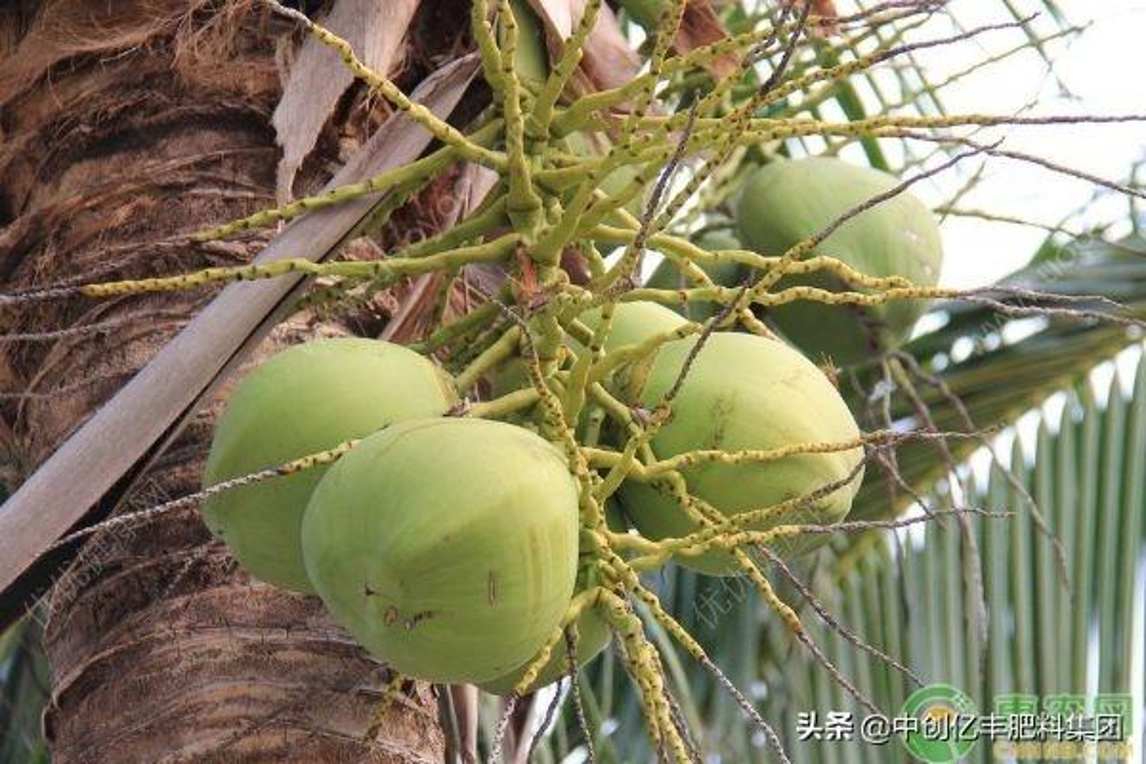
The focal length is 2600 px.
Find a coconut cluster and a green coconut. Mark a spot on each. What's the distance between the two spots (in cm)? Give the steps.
Coconut cluster: at (491, 491), depth ≈ 178.8 cm
Green coconut: at (445, 547), depth ≈ 178.6 cm
Difference across the image ≈ 4.9 cm
Depth difference = 178.8 - 178.6 = 0.2 cm
Total distance = √(difference across the image² + depth difference²) = √(4.9² + 0.2²) = 4.9 cm
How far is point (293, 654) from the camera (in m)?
2.165
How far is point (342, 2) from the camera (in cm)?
229.7
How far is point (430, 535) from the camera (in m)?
1.788
